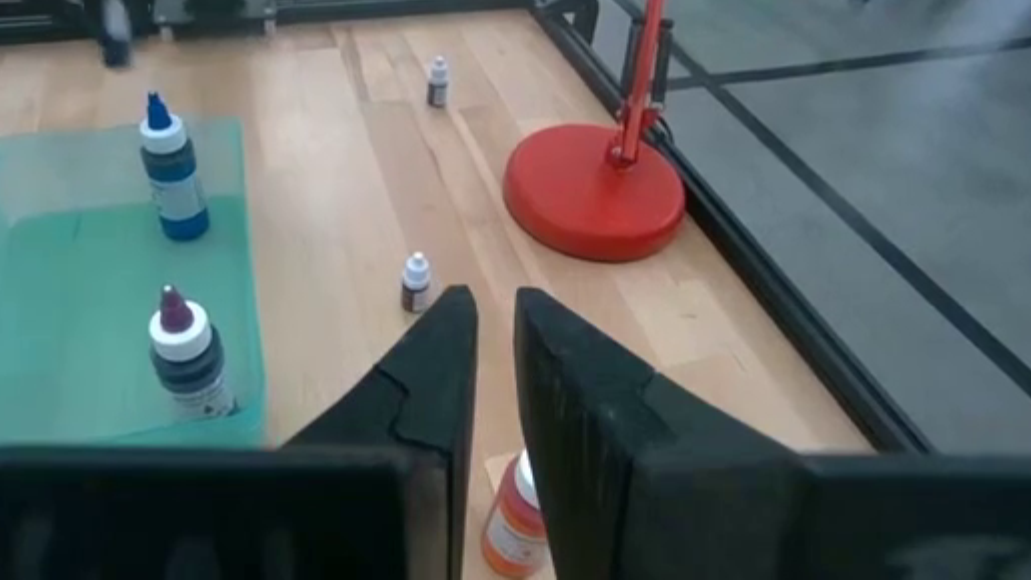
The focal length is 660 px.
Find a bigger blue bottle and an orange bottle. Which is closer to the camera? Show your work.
Bigger blue bottle: pixel (167, 143), depth ≈ 42.5 cm
Orange bottle: pixel (513, 539), depth ≈ 31.0 cm
Compare the depths: 31.0 < 42.5
Closer to the camera: orange bottle
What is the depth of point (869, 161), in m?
2.254
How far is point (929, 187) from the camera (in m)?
2.177
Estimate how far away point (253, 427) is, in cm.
34.9
